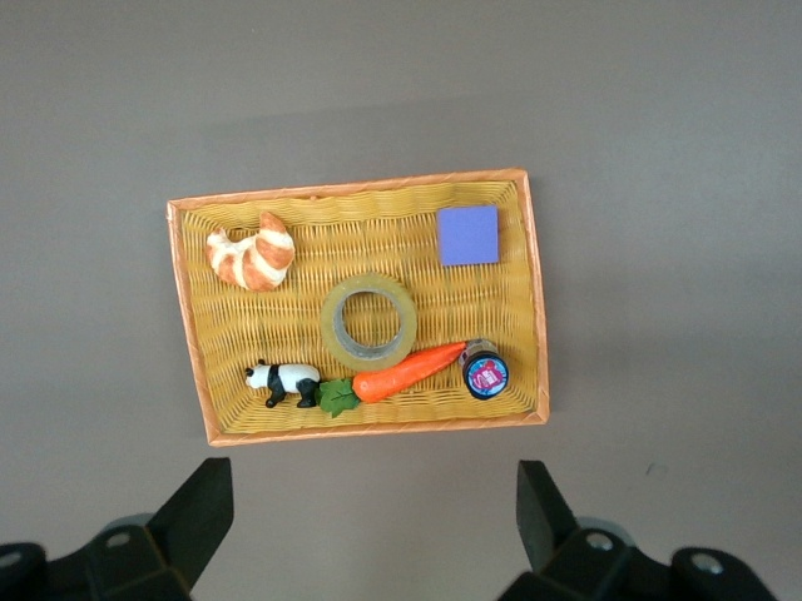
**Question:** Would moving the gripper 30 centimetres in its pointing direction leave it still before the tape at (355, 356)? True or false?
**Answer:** true

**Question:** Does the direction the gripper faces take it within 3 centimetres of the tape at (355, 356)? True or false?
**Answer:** false

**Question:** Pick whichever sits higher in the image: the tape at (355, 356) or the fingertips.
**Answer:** the tape at (355, 356)

